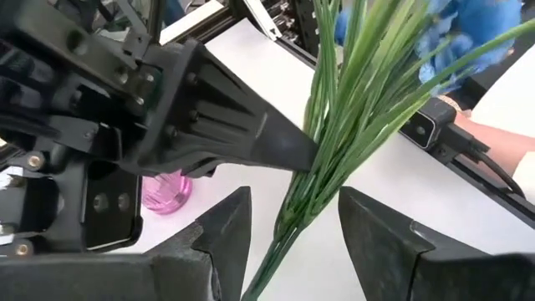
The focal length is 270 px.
[INFO] the pink vase forward separation from the fingertips along the gripper's pointing direction (m): 0.192
[INFO] the pink vase left or right of hand: left
